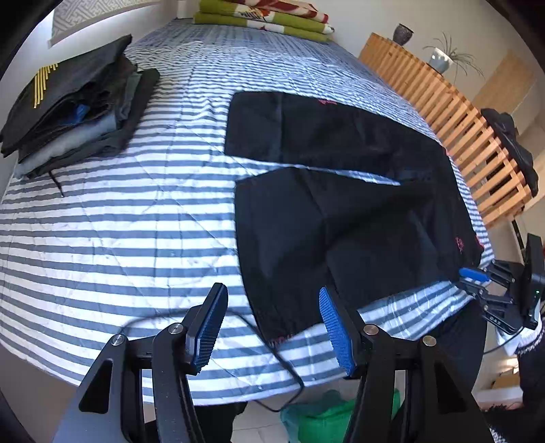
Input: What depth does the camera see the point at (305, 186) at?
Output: Roughly 29.4 centimeters from the viewpoint.
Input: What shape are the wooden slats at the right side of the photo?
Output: They are long, straight and narrow.
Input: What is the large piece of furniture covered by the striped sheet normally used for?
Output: It is normally used for sleeping or resting.
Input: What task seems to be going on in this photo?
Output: Someone seems to be spreading out or folding dark clothing using hand-held or robotic grippers.
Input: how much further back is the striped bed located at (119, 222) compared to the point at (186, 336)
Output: It's 13.8 centimeters deeper.
